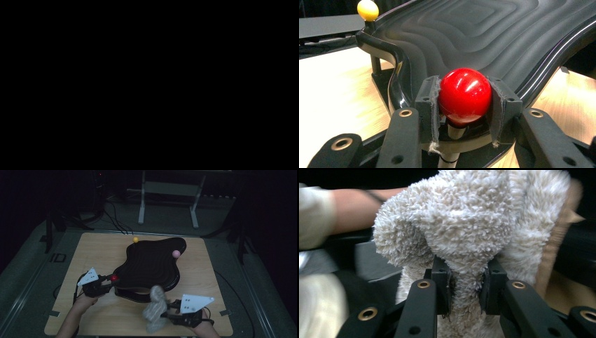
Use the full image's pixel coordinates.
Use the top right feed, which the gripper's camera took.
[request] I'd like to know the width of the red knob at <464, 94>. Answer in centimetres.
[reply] My estimate is 3.3 centimetres.
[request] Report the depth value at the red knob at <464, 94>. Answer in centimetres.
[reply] Approximately 8.2 centimetres.
